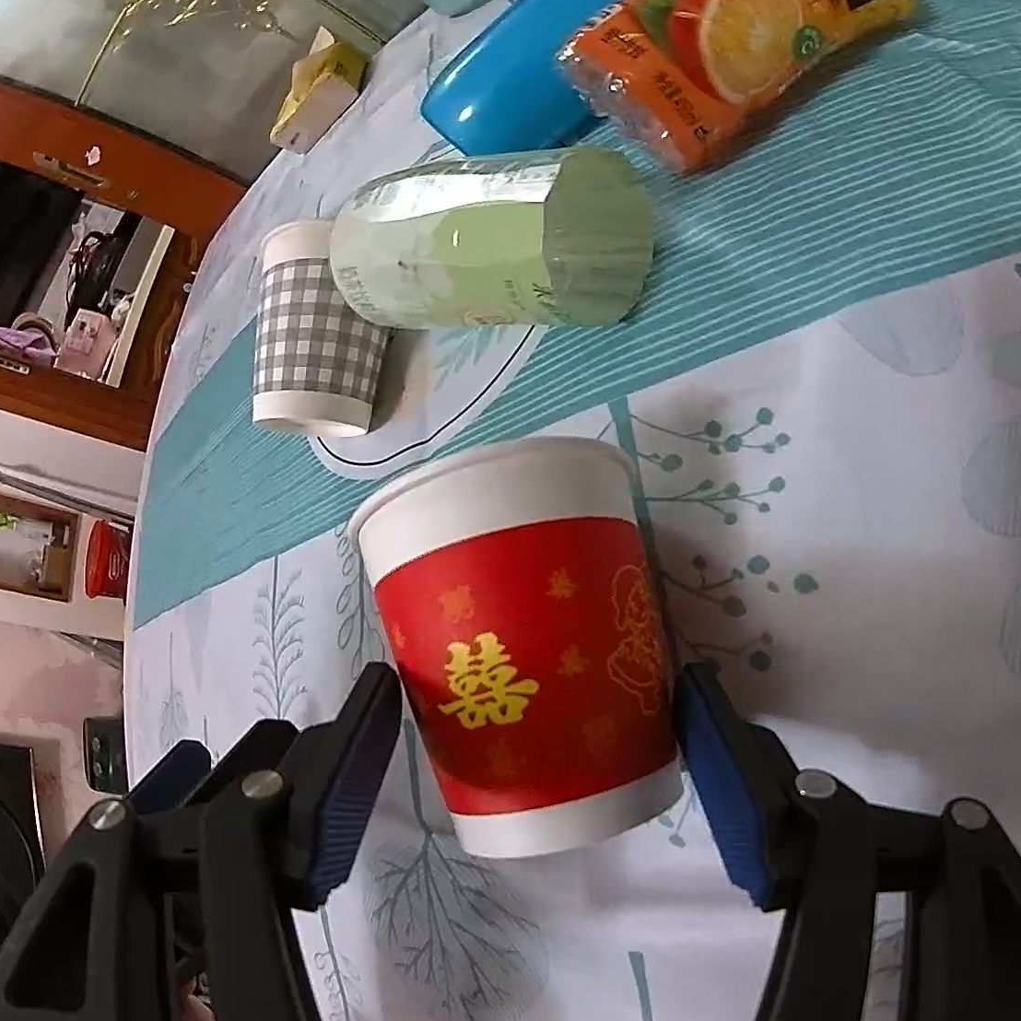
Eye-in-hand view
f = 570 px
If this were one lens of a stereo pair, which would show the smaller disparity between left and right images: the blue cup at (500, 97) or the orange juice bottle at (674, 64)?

The blue cup

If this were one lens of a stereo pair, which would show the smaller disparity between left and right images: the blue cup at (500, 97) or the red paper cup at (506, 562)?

The blue cup

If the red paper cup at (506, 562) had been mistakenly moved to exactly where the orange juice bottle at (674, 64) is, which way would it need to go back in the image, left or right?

Left

